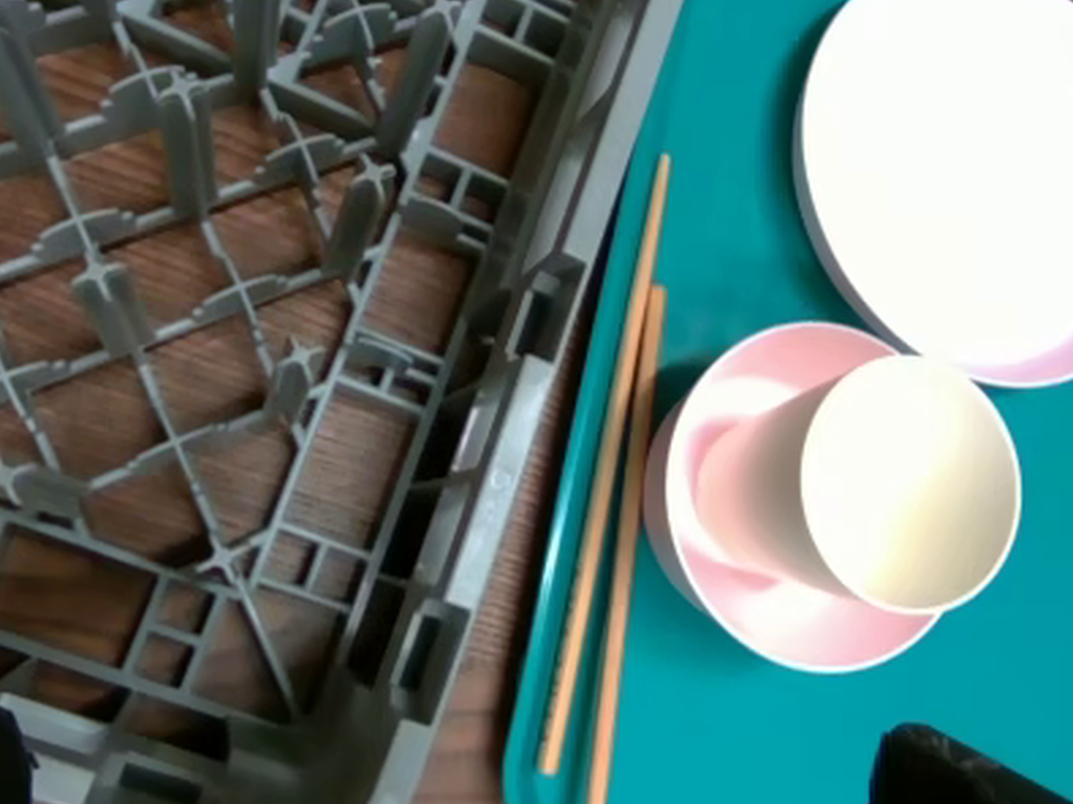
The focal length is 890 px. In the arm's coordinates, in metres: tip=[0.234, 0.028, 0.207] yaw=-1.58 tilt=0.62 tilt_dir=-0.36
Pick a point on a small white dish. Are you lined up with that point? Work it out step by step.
Small white dish: pixel (987, 172)
Where the gripper would land if lowered vertically: (299, 619)
Gap right in the picture ≈ 0.290 m
Gap up in the picture ≈ 0.190 m
Picture right, in the arm's axes = (cos(yaw), sin(yaw)) = (cos(-1.58), sin(-1.58)) = (-0.009, -1.000)
Picture up, in the arm's axes = (-sin(yaw), cos(yaw)) = (1.000, -0.009)
Move = gap right · picture right + gap up · picture up = 0.290 · (-0.009, -1.000) + 0.190 · (1.000, -0.009) = (0.187, -0.292) m
Goal = tip + move = (0.234, 0.028) + (0.187, -0.292) = (0.421, -0.264) m
Distance to move = √(0.187² + (-0.292)²) = 0.347 m
Lined up (within 0.02 m)? 0.347 ≥ 0.02, so no
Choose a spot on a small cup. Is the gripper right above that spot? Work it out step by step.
Small cup: pixel (908, 484)
Where the gripper would land if lowered vertically: (299, 619)
Gap right in the picture ≈ 0.175 m
Gap up in the picture ≈ 0.045 m
Picture right, in the arm's axes = (cos(yaw), sin(yaw)) = (cos(-1.58), sin(-1.58)) = (-0.009, -1.000)
Picture up, in the arm's axes = (-sin(yaw), cos(yaw)) = (1.000, -0.009)
Move = gap right · picture right + gap up · picture up = 0.175 · (-0.009, -1.000) + 0.045 · (1.000, -0.009) = (0.043, -0.175) m
Goal = tip + move = (0.234, 0.028) + (0.043, -0.175) = (0.277, -0.147) m
Distance to move = √(0.043² + (-0.175)²) = 0.180 m
Lined up (within 0.02 m)? 0.180 ≥ 0.02, so no
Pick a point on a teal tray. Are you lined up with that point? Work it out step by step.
Teal tray: pixel (751, 742)
Where the gripper would land if lowered vertically: (299, 619)
Gap right in the picture ≈ 0.171 m
Gap up in the picture ≈ -0.048 m
Picture right, in the arm's axes = (cos(yaw), sin(yaw)) = (cos(-1.58), sin(-1.58)) = (-0.009, -1.000)
Picture up, in the arm's axes = (-sin(yaw), cos(yaw)) = (1.000, -0.009)
Move = gap right · picture right + gap up · picture up = 0.171 · (-0.009, -1.000) + (-0.048) · (1.000, -0.009) = (-0.050, -0.171) m
Goal = tip + move = (0.234, 0.028) + (-0.050, -0.171) = (0.184, -0.143) m
Distance to move = √((-0.050)² + (-0.171)²) = 0.178 m
Lined up (within 0.02 m)? 0.178 ≥ 0.02, so no
